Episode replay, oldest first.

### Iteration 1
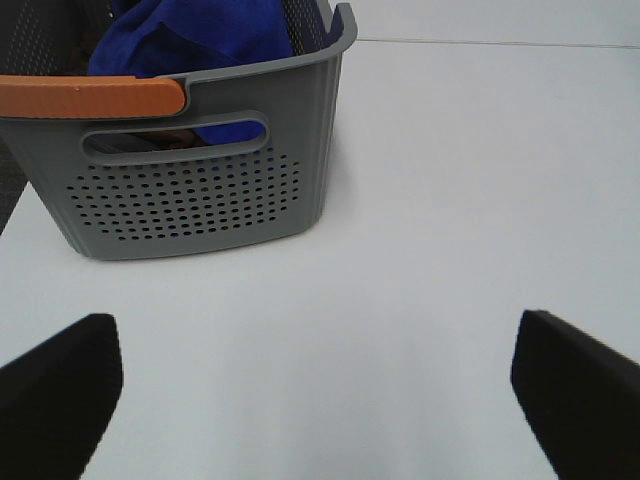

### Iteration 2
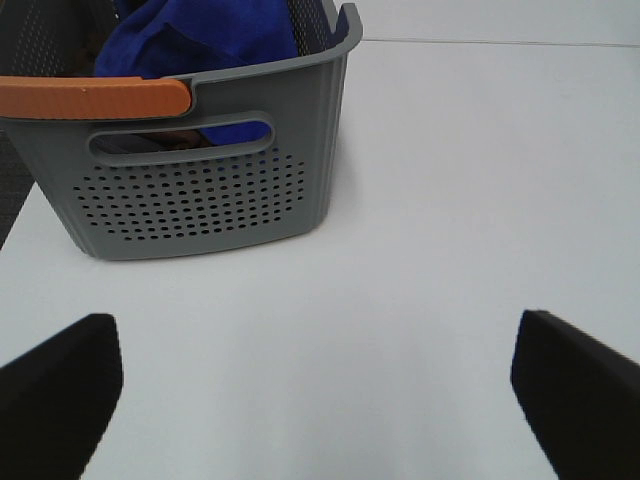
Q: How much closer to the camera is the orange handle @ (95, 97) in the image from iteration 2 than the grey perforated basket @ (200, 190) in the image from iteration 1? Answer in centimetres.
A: 8.6 centimetres
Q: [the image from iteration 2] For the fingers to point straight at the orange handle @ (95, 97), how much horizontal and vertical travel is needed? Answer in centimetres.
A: Left by 12.8 centimetres, then up by 3.5 centimetres
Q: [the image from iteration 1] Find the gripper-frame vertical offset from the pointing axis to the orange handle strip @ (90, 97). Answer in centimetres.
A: Up by 3.5 centimetres
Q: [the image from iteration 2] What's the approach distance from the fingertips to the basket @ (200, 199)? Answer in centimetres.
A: 26.6 centimetres
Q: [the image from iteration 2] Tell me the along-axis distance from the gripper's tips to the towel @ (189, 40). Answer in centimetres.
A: 38.4 centimetres
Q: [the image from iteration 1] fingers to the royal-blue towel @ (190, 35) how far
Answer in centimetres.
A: 40.7 centimetres
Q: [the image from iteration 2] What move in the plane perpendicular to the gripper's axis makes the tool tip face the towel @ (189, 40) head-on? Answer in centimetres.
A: Left by 11.2 centimetres, then up by 6.3 centimetres
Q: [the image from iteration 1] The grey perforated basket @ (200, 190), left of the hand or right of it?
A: Left
